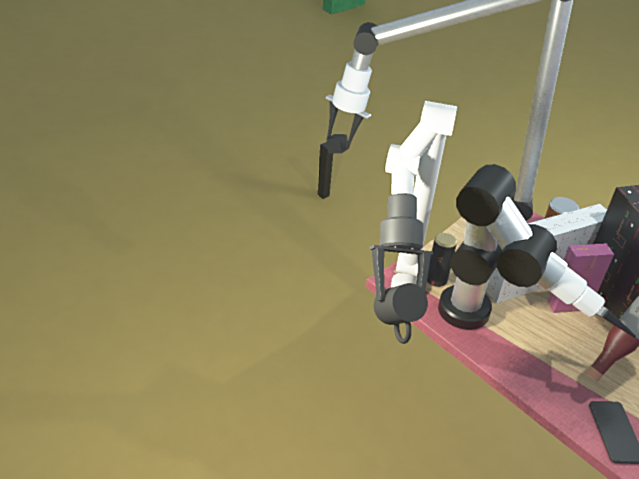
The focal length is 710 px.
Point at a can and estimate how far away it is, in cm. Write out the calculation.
Pixel: (441, 259)
Edges: (435, 287), (447, 232)
Apparent span = √((447 - 435)² + (287 - 232)²) = 56 px
Actual span ≈ 13.9 cm
Distance from the camera = focal length · actual span / apparent span = 710 · 13.9 / 56 = 176.2 cm
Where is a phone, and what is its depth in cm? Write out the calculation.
Pixel: (616, 431)
Edges: (605, 401), (628, 463)
Apparent span = √((628 - 605)² + (463 - 401)²) = 66 px
Actual span ≈ 13.5 cm
Distance from the camera = focal length · actual span / apparent span = 710 · 13.5 / 66 = 145.2 cm
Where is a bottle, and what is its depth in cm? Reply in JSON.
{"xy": [617, 343], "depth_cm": 140.4}
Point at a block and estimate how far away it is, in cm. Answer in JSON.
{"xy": [337, 143], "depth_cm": 178.4}
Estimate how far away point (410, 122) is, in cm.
352.6
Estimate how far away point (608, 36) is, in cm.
450.7
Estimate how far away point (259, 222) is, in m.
2.85
